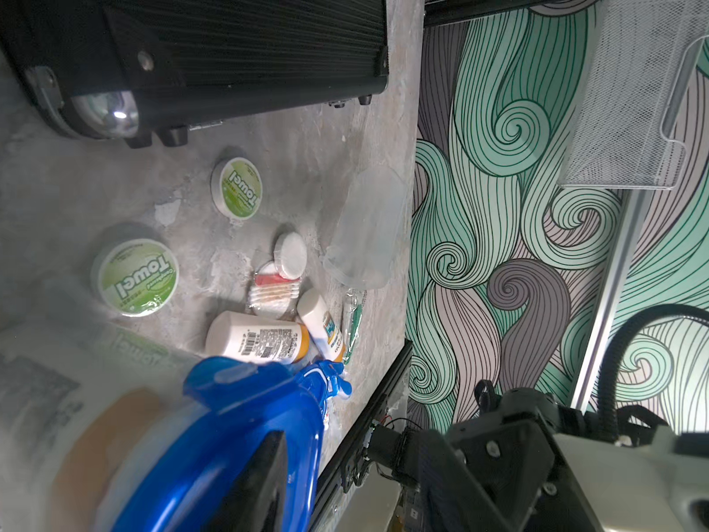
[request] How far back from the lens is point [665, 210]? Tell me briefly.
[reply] Its depth is about 0.566 metres.
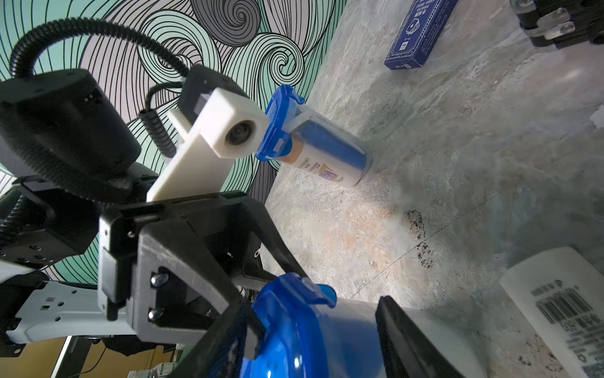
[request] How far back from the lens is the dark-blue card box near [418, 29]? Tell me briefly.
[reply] Its depth is about 0.268 metres.
